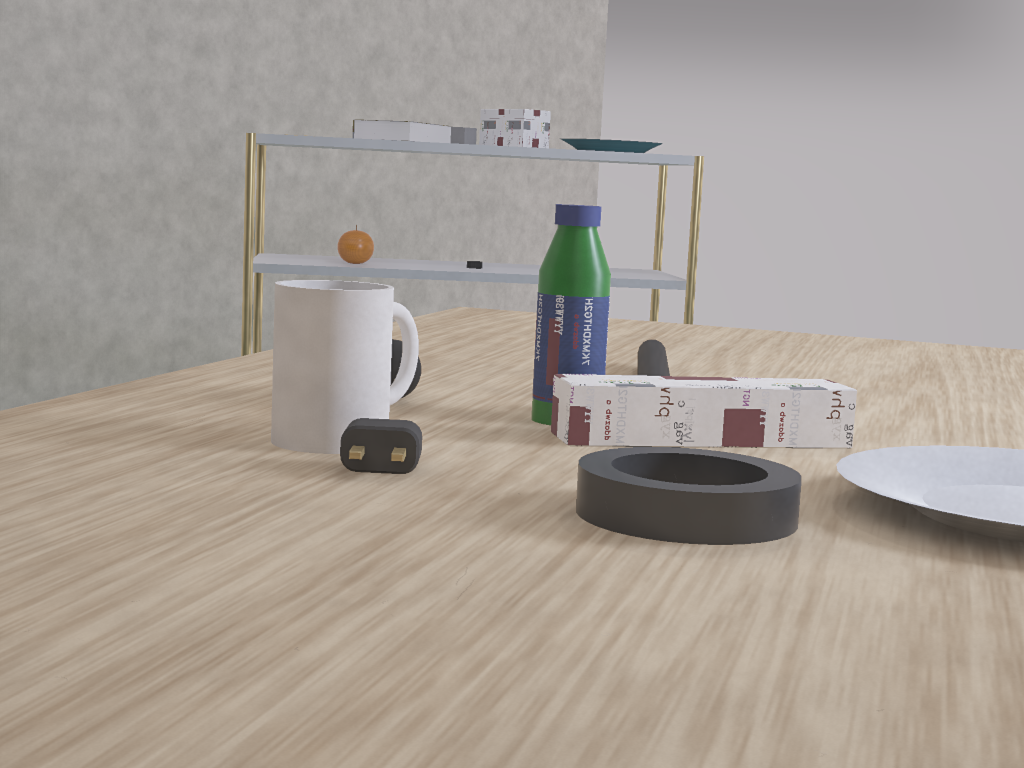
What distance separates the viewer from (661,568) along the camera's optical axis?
0.605 metres

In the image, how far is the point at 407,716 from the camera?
42.7 cm

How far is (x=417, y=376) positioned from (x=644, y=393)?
7.65 inches

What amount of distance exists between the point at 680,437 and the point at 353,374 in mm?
210

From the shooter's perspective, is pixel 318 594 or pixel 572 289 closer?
pixel 318 594

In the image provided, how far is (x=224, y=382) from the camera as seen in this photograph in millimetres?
1055

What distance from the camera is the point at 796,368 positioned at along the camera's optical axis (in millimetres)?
1303

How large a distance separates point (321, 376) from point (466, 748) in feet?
1.391

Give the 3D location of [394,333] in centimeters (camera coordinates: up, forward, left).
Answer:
(5.0, 142.5, 11.6)

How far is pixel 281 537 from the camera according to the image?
0.625 meters

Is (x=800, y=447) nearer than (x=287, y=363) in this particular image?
No

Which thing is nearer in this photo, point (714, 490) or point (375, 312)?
point (714, 490)

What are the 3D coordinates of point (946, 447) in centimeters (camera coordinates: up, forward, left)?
(-3.7, 83.2, -25.2)

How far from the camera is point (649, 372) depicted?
1.039 meters

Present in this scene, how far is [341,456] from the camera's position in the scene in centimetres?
76.5

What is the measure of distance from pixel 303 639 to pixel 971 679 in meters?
0.227

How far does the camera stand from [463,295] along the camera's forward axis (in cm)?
581.9
